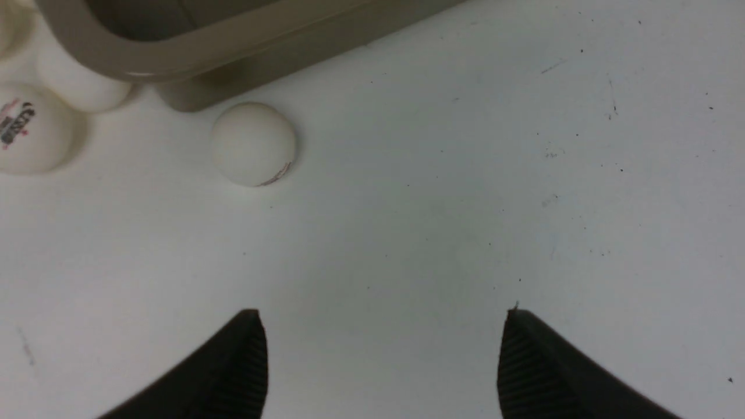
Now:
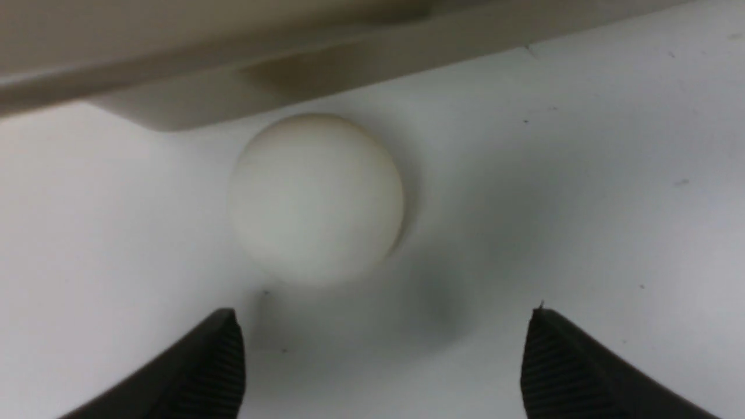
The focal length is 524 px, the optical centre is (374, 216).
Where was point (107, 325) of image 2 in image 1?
[166, 215]
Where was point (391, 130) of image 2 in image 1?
[291, 99]
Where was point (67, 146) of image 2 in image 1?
[120, 134]
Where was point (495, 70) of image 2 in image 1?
[339, 61]
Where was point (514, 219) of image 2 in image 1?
[363, 133]
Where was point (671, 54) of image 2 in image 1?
[432, 39]
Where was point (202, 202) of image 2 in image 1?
[199, 151]
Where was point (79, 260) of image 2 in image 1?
[143, 188]
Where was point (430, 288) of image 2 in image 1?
[327, 173]
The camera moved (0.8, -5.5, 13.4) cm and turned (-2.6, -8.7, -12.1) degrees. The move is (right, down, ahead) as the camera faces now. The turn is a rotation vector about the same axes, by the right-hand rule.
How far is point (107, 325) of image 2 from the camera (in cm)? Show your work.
In image 1: (166, 215)
Lens distortion: small
With the camera's turn undone = (166, 215) rotated by (2.6, 8.7, 12.1) degrees = (260, 158)
Disparity in y = 158 − 325 = -167 px
Pixels from centre = 158 − 216 = -58 px
Depth = (focal length × move down − pixels from centre × move ahead) ÷ disparity = (524 × (-5.5) − (-58) × 13.4) ÷ (-167) = (-2882 − (-777.2)) ÷ (-167) = -2104.8 ÷ (-167) = 12.6 cm
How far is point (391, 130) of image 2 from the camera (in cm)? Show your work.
In image 1: (291, 99)
Lens distortion: small
With the camera's turn undone = (291, 99) rotated by (2.6, 8.7, 12.1) degrees = (399, 69)
Disparity in y = 69 − 130 = -61 px
Pixels from centre = 69 − 216 = -147 px
Depth = (focal length × move down − pixels from centre × move ahead) ÷ disparity = (524 × (-5.5) − (-147) × 13.4) ÷ (-61) = (-2882 − (-1969.8)) ÷ (-61) = -912.2 ÷ (-61) = 15.0 cm
